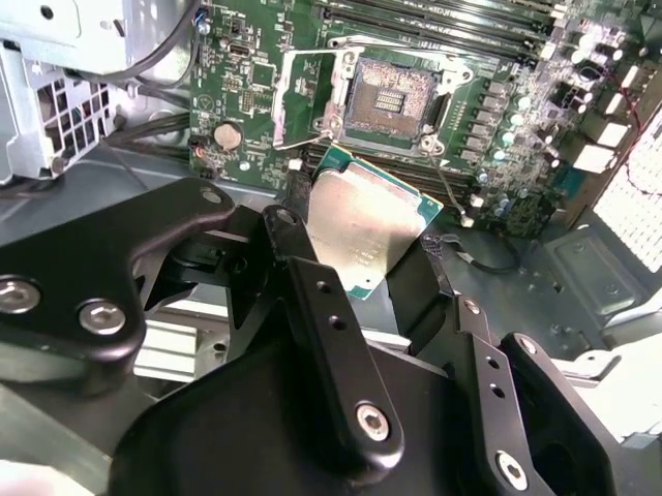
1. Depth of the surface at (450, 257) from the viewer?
Roughly 32.5 cm
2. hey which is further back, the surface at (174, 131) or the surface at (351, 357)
The surface at (174, 131)
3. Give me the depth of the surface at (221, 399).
Roughly 6.4 cm
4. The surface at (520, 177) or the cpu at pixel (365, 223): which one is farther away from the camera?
The surface at (520, 177)
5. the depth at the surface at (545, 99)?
Roughly 29.2 cm
